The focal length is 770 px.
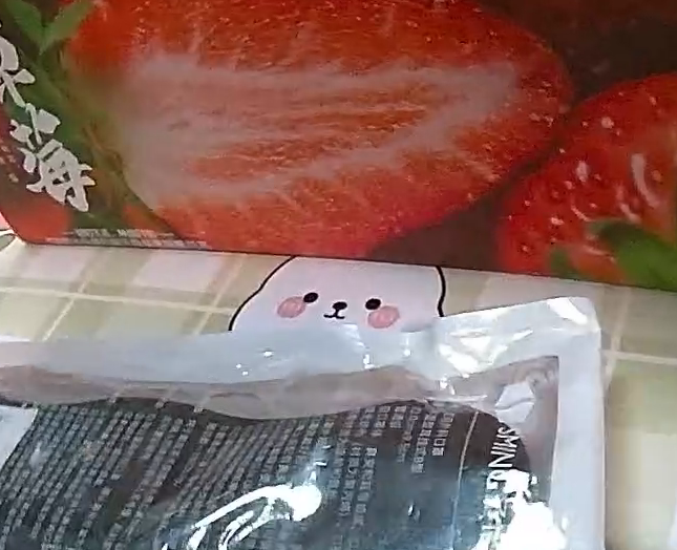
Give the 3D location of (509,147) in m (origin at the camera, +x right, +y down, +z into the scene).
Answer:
(0.042, -0.033, 0.193)

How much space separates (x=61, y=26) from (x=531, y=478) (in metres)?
0.18

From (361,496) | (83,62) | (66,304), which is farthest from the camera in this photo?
(66,304)

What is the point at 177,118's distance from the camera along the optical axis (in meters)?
0.23

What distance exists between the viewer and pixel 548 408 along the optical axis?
0.16 metres

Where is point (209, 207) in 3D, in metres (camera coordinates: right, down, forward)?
(-0.043, -0.023, 0.259)

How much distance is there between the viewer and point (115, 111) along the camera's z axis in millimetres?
240

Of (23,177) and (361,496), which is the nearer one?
(361,496)

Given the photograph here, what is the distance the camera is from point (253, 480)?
0.17 m

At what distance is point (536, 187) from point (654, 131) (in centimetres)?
3.7

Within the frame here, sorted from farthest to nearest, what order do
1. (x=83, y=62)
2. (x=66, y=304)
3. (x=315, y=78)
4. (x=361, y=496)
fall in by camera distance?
(x=66, y=304)
(x=83, y=62)
(x=315, y=78)
(x=361, y=496)

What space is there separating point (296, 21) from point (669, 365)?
0.13 metres

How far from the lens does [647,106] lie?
0.17 metres

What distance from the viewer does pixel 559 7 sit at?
0.521 feet

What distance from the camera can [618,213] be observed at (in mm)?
193

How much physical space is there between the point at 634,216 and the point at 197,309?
143 mm

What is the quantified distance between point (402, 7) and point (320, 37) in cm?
2.5

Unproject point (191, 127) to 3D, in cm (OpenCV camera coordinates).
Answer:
(-4.4, -4.5, 23.4)

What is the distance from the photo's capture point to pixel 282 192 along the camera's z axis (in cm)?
23.9

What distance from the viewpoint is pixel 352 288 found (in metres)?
0.24

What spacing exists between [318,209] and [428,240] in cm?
3.5

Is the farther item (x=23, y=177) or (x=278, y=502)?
(x=23, y=177)

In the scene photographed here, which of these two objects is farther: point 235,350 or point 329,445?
point 235,350
